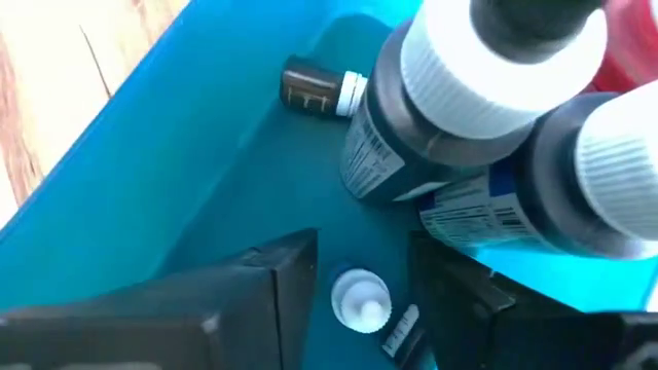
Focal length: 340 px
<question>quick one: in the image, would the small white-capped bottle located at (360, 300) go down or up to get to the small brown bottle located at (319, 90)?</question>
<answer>Up.</answer>
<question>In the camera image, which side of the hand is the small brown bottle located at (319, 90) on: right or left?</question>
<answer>Left.</answer>
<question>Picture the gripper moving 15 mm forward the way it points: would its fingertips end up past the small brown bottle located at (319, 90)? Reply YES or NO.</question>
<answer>NO.</answer>
